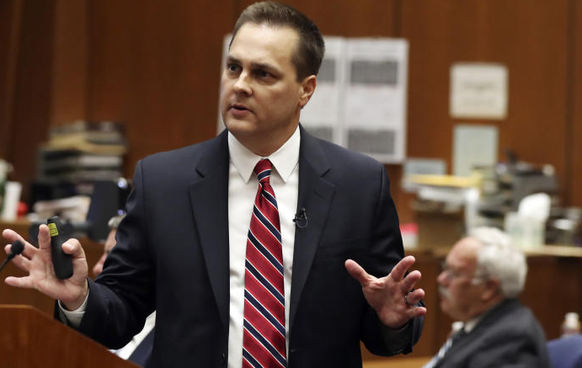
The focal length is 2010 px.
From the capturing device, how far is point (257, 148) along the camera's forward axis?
3.81 metres

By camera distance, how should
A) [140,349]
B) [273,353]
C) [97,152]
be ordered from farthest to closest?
[97,152] > [140,349] > [273,353]

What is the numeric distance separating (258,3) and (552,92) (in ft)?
25.8

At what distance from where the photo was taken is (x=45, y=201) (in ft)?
36.0

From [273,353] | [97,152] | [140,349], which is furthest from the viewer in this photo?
[97,152]

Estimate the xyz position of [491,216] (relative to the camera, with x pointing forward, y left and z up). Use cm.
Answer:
(1058, -106, -17)

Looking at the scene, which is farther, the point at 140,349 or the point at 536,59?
the point at 536,59

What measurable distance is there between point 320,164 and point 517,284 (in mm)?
3364

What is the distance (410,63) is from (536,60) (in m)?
0.73

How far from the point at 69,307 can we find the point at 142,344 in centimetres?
176

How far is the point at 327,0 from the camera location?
38.3 feet

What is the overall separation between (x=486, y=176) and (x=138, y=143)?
7.85 feet

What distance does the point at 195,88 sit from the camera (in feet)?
39.3

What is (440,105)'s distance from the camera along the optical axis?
38.3ft

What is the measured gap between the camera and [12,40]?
1234 cm

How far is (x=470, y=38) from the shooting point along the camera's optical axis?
38.1ft

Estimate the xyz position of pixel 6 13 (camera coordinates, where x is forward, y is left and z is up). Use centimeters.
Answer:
(1254, 177, 107)

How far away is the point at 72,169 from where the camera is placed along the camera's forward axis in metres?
11.3

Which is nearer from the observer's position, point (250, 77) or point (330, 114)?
point (250, 77)

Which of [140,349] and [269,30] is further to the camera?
[140,349]

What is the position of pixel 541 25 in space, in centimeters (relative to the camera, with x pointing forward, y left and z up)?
(1151, -143, 91)

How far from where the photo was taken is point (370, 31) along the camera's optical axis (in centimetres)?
1168

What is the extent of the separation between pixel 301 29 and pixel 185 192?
14.7 inches
